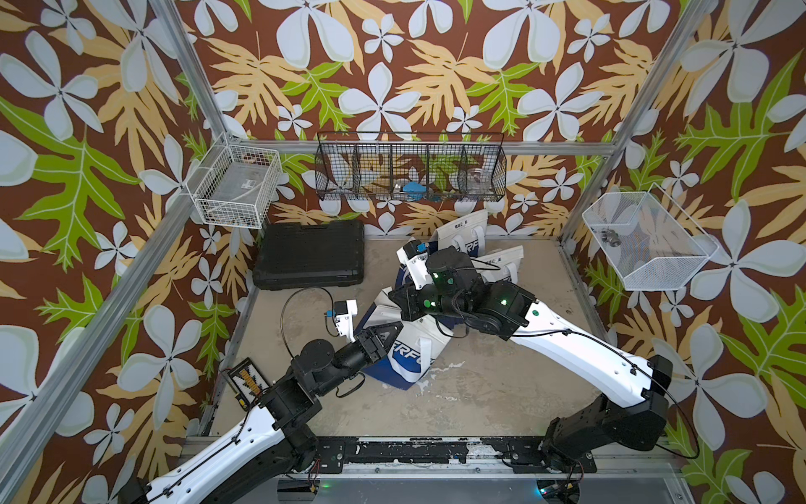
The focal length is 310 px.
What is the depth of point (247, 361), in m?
0.90
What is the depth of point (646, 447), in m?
0.44
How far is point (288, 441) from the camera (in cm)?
64.5
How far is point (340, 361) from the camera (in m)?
0.59
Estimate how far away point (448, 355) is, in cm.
90.2
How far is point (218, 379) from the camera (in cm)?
90.9
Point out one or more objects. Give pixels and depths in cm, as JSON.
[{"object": "black base rail", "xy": [332, 455], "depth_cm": 75.6}, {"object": "white wire basket", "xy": [239, 193], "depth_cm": 84.8}, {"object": "black connector board", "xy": [248, 382], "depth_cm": 85.3}]
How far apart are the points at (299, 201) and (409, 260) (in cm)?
70.6
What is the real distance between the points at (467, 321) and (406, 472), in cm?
49.5
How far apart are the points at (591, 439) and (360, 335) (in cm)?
46.0
